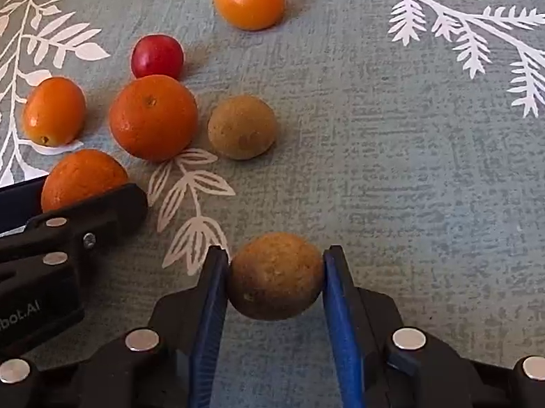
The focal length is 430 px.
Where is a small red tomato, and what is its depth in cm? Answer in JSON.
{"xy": [157, 53], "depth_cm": 21.8}
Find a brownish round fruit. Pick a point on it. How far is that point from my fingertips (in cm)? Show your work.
Where the fingertips would meet: pixel (274, 271), depth ≈ 12.9 cm
Brownish round fruit: pixel (277, 269), depth ≈ 10.9 cm
Forward = object depth - fingertip depth = 10.9 - 12.9 = -2.0 cm
Right of the fingertips ≈ 0.1 cm
Down from the fingertips ≈ -0.6 cm
Distance = √(forward² + right² + down²) = √((-2.0)² + 0.1² + (-0.6)²) = 2.1 cm
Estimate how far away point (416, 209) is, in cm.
14.9
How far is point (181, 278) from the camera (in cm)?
15.4
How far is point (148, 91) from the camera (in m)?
0.180
